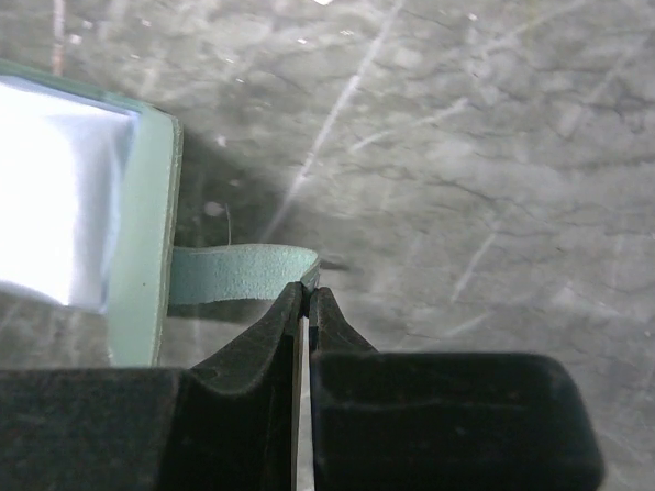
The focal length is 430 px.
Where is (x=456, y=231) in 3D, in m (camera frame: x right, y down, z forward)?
(0.049, -0.005, 0.164)

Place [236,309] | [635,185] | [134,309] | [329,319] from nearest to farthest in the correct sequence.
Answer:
[329,319]
[635,185]
[134,309]
[236,309]

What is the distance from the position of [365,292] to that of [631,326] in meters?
0.098

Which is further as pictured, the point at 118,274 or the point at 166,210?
the point at 118,274

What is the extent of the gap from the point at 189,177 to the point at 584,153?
154mm

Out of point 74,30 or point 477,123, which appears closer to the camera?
point 477,123

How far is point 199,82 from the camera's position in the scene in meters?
0.178

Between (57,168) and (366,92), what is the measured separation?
13.2 centimetres

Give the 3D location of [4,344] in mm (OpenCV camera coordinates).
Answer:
(-175, 54, 231)

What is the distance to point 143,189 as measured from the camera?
16.9cm

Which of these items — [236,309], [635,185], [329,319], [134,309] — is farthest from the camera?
[236,309]

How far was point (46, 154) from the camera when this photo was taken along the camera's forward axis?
179 millimetres

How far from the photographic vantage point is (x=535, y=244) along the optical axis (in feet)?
0.520

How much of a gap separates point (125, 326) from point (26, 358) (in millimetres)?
97

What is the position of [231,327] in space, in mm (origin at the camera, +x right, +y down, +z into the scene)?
(-44, 37, 196)

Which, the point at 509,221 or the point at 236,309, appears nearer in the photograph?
the point at 509,221

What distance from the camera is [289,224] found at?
180mm

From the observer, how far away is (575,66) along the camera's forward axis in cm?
14.5

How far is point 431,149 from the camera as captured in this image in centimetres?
16.1

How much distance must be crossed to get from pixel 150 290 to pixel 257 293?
1.60 inches

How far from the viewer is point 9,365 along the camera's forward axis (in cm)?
23.4

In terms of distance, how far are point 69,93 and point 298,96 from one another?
99mm

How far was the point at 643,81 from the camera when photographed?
141mm
